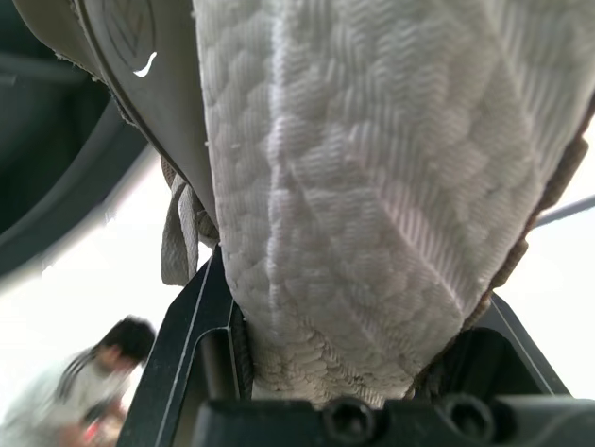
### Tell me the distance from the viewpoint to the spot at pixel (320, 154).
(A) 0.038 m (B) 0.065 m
(B) 0.065 m

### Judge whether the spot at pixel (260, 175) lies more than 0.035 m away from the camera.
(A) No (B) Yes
(B) Yes

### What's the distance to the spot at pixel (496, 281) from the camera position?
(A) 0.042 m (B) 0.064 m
(B) 0.064 m

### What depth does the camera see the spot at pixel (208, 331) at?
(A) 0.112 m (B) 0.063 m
(B) 0.063 m

